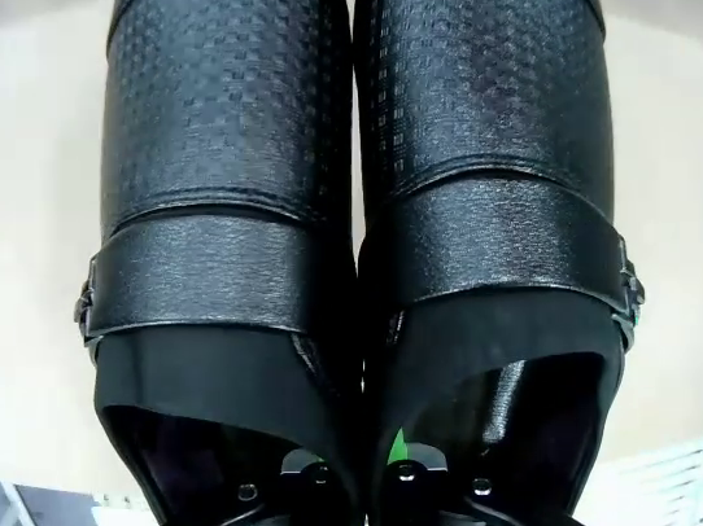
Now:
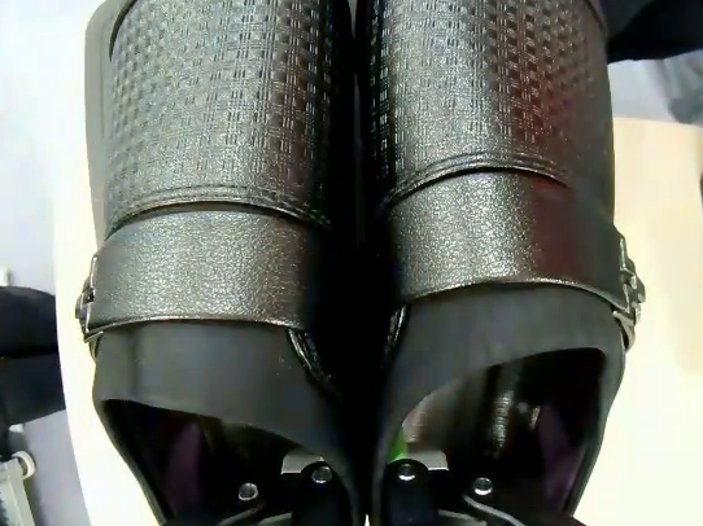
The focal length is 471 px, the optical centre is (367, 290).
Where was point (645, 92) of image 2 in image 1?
out of view
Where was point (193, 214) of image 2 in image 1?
moved
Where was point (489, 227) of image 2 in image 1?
moved
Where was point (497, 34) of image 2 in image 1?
moved
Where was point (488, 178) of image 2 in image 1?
moved
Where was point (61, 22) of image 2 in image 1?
out of view
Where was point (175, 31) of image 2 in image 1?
moved
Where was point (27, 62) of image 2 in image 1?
out of view
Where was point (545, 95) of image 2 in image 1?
moved
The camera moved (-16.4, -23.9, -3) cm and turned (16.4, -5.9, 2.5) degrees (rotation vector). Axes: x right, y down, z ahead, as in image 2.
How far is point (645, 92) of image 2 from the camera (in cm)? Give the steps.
In image 1: out of view, so can't triangulate
Estimated depth: about 120.0 cm
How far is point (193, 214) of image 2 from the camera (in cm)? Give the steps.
In image 1: it moved, so can't triangulate
Estimated depth: about 9.3 cm
